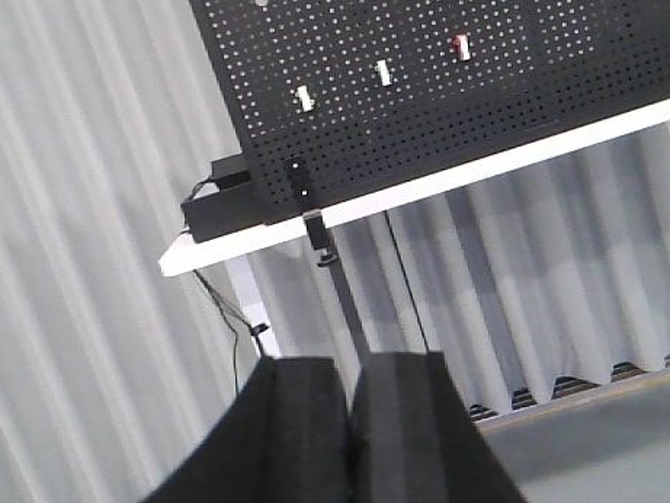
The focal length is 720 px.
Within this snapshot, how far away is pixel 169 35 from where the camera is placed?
68.58 inches

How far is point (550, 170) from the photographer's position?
1.799 metres

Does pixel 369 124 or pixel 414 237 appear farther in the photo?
pixel 414 237

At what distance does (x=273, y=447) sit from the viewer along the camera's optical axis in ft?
0.307

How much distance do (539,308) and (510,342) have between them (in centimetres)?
12.0

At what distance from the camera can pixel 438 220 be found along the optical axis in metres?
1.830

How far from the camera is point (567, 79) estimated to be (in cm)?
109.3

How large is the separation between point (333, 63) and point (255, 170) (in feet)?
0.672

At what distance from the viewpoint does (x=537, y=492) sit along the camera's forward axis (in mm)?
1672

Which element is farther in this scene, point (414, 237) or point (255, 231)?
point (414, 237)

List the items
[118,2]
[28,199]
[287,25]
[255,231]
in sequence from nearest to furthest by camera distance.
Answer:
[287,25] < [255,231] < [118,2] < [28,199]

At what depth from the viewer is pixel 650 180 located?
1.832 metres

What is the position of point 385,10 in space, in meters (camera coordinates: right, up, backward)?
(0.076, 0.360, -1.060)

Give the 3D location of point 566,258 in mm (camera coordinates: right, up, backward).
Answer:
(601, -17, -1860)

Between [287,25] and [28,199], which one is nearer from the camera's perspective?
[287,25]

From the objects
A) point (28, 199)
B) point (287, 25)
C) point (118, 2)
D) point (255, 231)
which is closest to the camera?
point (287, 25)

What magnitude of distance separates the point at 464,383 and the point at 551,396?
0.825ft

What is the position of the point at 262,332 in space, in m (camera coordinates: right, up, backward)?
(-0.141, -0.158, -1.418)

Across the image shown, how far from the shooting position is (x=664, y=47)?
42.81 inches

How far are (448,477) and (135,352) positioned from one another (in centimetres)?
198.2

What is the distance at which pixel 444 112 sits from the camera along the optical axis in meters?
1.101

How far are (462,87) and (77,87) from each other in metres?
1.098

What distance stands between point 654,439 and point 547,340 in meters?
0.363
